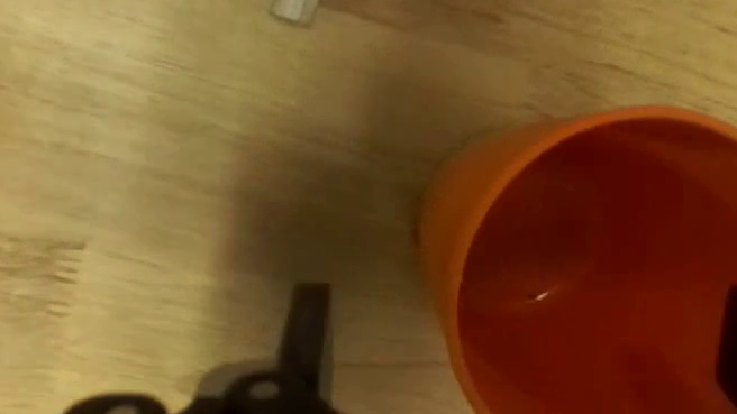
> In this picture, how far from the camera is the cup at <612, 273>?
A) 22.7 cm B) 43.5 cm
A
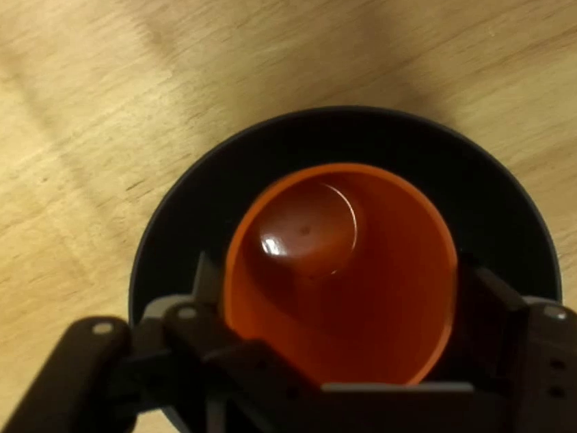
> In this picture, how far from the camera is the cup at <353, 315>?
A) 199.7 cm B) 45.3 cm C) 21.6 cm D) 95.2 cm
C
